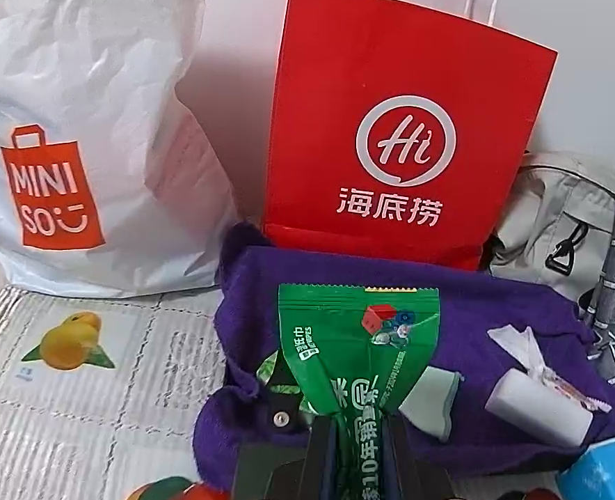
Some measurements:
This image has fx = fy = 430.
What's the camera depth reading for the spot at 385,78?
about 31.9 cm
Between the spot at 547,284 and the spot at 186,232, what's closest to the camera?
the spot at 186,232
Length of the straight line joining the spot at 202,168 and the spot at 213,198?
about 3.3 cm
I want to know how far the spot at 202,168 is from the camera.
about 34.3 cm
